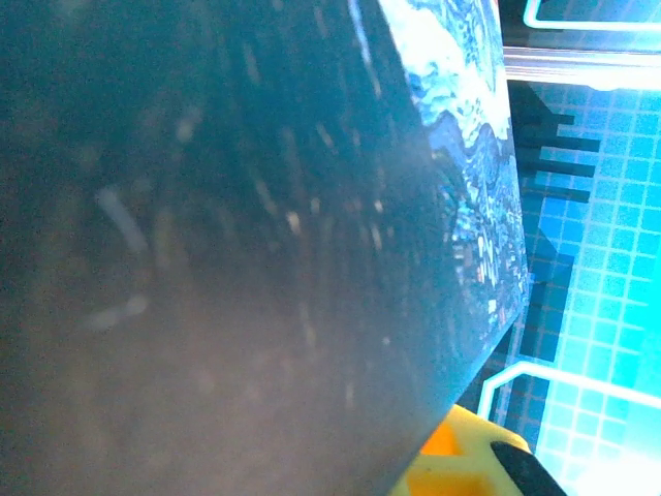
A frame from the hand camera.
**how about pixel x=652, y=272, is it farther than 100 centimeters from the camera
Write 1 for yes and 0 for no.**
0

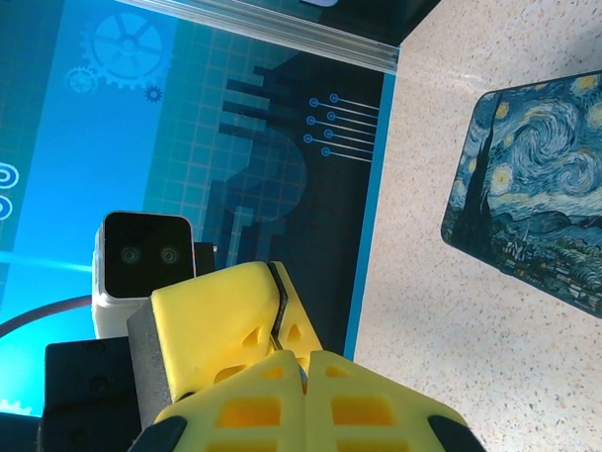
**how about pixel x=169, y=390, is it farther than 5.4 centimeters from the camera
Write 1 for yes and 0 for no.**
1

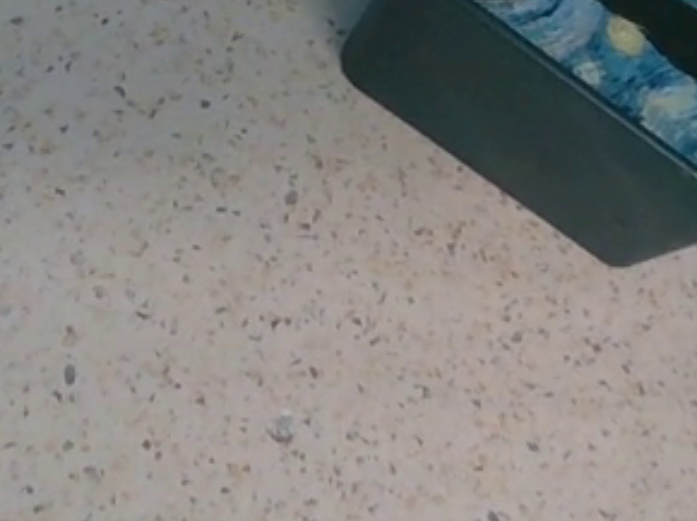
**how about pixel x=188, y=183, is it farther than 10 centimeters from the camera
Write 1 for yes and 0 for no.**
1

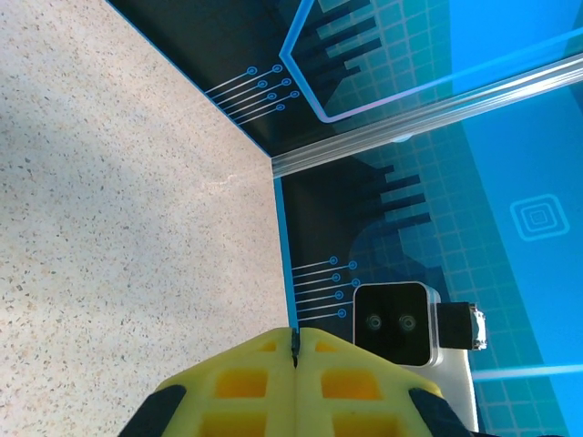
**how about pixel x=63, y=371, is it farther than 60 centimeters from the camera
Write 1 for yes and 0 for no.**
0

